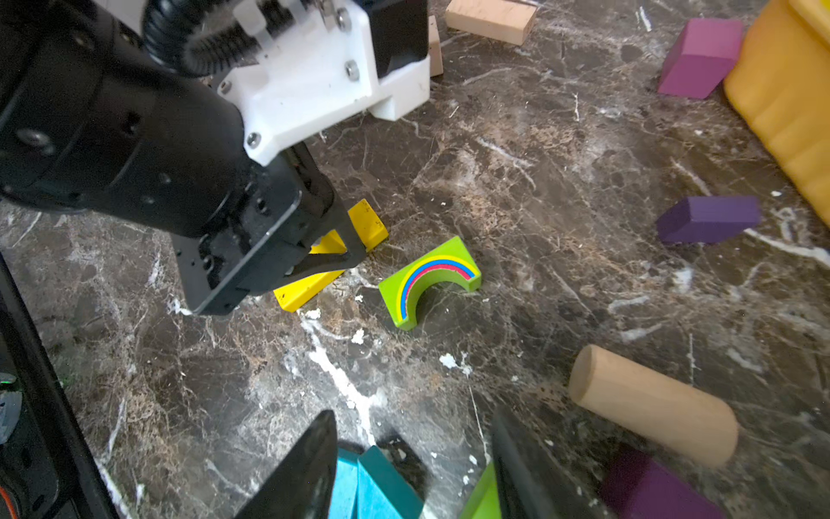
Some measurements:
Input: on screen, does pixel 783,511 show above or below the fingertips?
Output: Below
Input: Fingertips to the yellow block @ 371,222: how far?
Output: 13.9cm
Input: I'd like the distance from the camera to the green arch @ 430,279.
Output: 18.5cm
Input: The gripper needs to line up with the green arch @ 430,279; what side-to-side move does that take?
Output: Right 1.0cm
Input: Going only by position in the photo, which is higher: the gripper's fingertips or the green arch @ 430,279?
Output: The green arch @ 430,279
